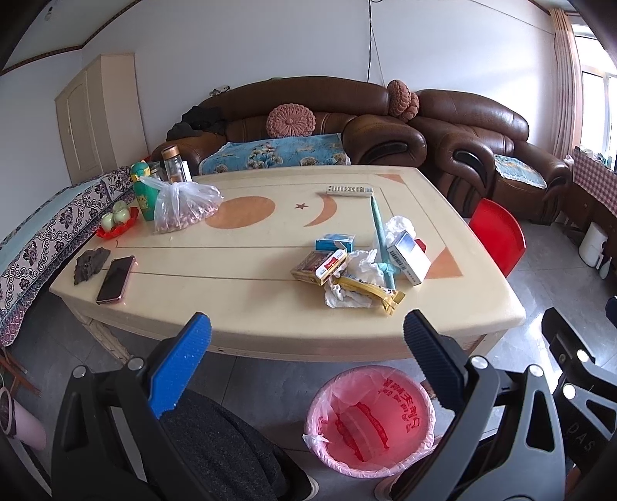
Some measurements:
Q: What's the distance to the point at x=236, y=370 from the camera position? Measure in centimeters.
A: Looks like 74 centimeters.
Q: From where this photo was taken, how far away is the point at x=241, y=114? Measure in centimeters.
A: Approximately 172 centimeters.
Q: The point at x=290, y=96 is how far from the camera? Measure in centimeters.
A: Estimated at 162 centimeters.
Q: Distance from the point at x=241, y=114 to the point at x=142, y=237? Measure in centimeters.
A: 157 centimeters or so.
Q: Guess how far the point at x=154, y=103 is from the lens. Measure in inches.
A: Looks like 74 inches.
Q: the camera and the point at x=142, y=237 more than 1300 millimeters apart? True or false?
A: False
